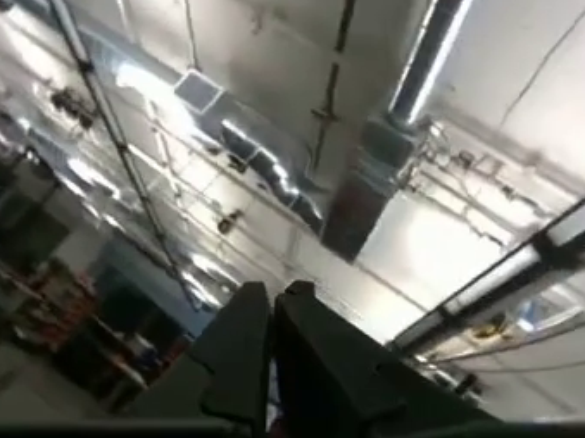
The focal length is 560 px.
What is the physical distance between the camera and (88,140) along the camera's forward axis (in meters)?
5.285

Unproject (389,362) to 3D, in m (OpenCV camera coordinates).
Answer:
(0.012, 0.018, 0.073)

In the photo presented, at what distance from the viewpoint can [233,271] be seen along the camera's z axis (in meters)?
5.937

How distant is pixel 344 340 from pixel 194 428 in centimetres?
4.7

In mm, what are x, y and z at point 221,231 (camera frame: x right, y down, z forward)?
(-742, 131, 5706)

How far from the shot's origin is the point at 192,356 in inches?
2.87

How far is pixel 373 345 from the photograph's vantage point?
7.9 centimetres

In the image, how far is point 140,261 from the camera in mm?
5510

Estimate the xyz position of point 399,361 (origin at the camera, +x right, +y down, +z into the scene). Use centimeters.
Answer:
(1.3, 1.8, 7.5)

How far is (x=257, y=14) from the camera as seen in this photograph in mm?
3274

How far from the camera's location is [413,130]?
2928mm

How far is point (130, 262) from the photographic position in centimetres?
543.8

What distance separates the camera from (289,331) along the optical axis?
8.8 cm
